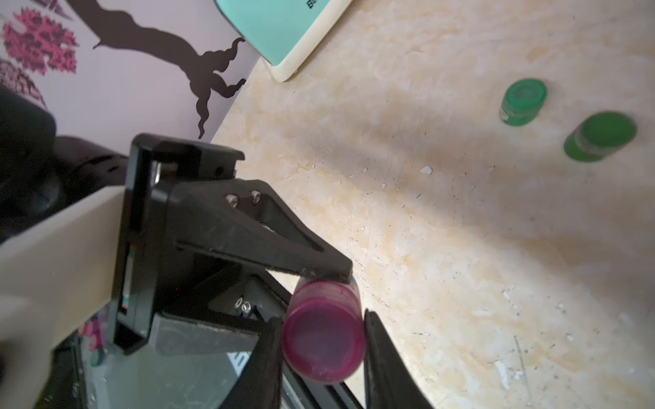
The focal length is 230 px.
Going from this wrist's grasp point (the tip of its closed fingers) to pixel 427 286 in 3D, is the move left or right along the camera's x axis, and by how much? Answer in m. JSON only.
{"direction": "right", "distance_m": 0.124}

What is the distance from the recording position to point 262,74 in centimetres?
50.3

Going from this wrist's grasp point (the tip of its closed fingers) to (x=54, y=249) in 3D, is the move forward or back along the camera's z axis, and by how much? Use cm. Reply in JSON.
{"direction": "back", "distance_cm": 2.3}

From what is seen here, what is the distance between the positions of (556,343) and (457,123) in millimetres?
226

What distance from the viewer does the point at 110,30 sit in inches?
15.69

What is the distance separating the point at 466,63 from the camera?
298mm

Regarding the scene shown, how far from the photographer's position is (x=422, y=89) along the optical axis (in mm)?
318

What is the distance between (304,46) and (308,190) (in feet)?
0.785

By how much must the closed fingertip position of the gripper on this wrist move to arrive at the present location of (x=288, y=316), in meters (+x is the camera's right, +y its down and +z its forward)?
(-0.013, -0.007, -0.005)

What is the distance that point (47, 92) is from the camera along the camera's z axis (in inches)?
15.14

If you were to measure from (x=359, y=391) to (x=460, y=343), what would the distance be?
5.05 inches

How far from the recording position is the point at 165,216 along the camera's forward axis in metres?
0.091

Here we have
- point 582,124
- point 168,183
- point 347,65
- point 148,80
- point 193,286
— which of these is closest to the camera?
point 168,183

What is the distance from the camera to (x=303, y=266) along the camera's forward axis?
0.316 feet

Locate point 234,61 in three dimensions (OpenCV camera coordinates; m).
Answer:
(-0.209, -0.310, 0.565)

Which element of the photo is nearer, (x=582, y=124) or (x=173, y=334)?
(x=173, y=334)

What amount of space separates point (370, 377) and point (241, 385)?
44 millimetres

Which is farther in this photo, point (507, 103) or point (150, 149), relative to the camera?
point (507, 103)

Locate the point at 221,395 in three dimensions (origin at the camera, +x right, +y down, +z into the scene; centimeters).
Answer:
(-15.4, 29.4, 36.4)

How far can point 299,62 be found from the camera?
42.1 cm

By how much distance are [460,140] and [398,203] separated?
101 millimetres

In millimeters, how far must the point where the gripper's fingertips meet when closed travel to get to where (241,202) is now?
64

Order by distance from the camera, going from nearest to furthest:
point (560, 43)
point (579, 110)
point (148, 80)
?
point (579, 110) → point (560, 43) → point (148, 80)

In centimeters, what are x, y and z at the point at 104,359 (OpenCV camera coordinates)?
(-48.4, 34.2, 51.8)

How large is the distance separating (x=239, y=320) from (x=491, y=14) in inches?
16.63

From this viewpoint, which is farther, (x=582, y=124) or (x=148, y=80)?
(x=148, y=80)

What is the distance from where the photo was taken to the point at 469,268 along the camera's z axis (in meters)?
0.247
